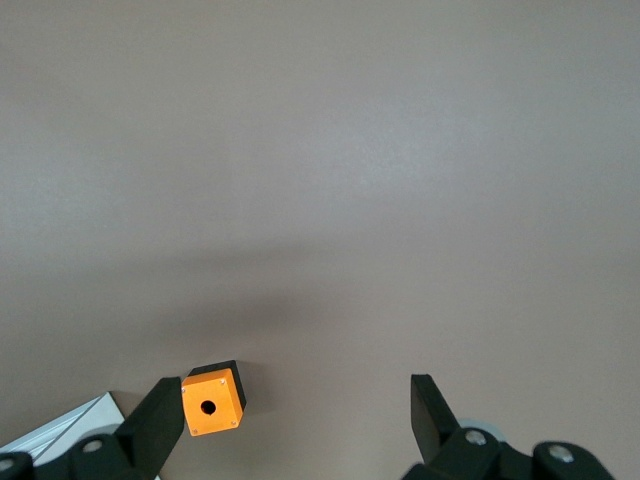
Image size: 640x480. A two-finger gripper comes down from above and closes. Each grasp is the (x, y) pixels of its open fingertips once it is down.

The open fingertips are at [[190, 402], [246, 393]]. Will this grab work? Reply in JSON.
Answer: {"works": true}

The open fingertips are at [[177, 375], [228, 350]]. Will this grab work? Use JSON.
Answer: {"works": false, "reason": "slips"}

